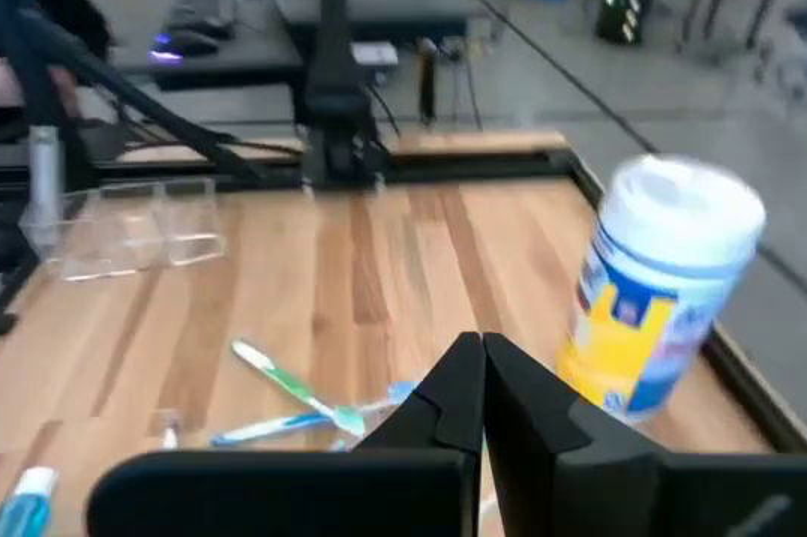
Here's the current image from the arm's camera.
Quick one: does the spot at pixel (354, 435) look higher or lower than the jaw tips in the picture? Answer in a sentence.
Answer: In the picture, the spot at pixel (354, 435) appears lower than the jaw tips.
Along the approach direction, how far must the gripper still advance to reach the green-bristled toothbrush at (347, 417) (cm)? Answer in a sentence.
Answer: The approach-axis offset between the TCP and the green-bristled toothbrush at (347, 417) is 25.8 centimetres.
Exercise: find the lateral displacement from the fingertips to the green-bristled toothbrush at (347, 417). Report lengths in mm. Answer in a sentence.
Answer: The off-center distance of the green-bristled toothbrush at (347, 417) from the gripper centerline is 87 millimetres to the left.
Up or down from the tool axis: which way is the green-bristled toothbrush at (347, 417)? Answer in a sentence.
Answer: For pointing at the green-bristled toothbrush at (347, 417), the required vertical shift in the gripper frame is down.
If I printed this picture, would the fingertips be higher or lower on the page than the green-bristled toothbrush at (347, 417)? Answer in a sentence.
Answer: The fingertips are higher in the picture.
